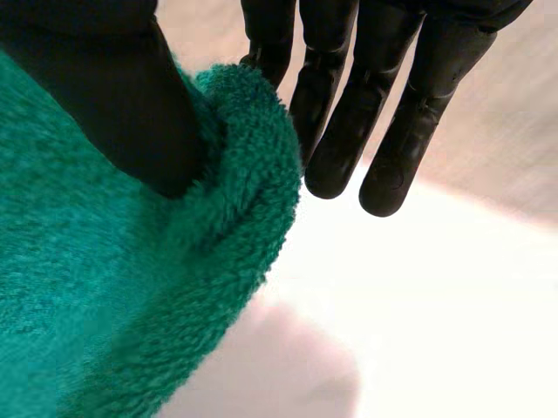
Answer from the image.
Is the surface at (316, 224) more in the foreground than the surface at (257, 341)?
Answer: No.
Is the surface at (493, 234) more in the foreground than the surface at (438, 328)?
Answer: No.
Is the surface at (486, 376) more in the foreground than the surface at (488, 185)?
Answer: Yes.
